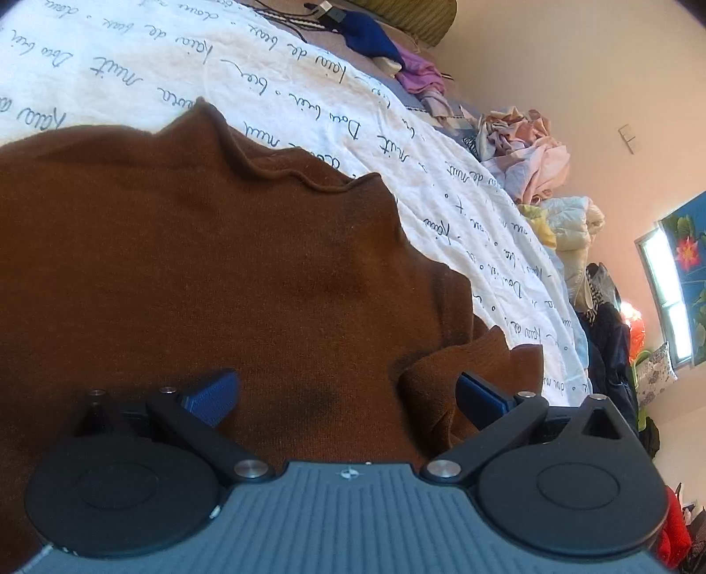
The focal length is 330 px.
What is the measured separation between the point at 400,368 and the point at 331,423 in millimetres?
72

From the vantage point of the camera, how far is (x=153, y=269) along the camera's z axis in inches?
5.50

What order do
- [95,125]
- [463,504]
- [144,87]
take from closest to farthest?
1. [463,504]
2. [95,125]
3. [144,87]

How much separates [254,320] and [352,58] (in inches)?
26.45

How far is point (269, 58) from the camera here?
0.251 meters

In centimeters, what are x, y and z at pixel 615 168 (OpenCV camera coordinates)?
(154.1, -74.0, 131.4)

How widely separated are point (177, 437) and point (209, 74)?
0.263 m

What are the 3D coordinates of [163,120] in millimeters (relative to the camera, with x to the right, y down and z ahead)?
(-121, -115, 168)

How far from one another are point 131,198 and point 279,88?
0.614 ft

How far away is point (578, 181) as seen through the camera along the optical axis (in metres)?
1.479

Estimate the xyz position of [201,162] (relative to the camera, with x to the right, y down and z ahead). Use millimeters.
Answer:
(-88, -81, 173)

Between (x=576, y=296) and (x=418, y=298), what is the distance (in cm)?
63.8

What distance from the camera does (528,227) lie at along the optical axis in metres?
0.507

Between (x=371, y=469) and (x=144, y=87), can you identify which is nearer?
(x=371, y=469)

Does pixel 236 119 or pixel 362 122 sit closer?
pixel 236 119

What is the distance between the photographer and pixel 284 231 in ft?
0.666

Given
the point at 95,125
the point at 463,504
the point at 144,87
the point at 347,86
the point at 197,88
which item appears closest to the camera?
the point at 463,504

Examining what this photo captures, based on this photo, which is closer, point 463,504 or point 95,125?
point 463,504

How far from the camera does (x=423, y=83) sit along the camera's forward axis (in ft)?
2.338

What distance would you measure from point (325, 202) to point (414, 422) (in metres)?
0.172

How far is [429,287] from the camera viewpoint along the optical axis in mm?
288

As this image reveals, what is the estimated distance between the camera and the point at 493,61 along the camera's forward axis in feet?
4.625

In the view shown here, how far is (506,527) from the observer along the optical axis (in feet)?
0.134
